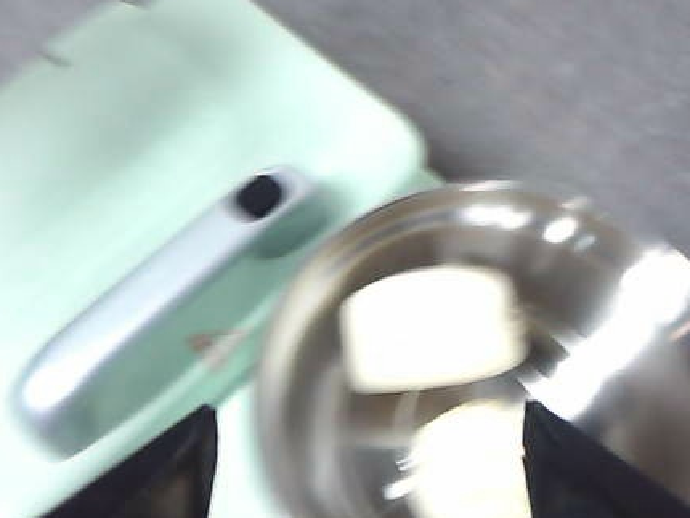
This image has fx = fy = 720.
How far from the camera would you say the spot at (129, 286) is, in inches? Its depth is about 10.1 in.
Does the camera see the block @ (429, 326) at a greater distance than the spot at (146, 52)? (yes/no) No.
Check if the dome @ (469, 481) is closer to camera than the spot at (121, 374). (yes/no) Yes.
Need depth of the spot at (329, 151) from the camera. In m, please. Looks like 0.323 m.
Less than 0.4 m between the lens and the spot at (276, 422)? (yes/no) Yes.
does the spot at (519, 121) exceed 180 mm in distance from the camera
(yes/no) Yes.
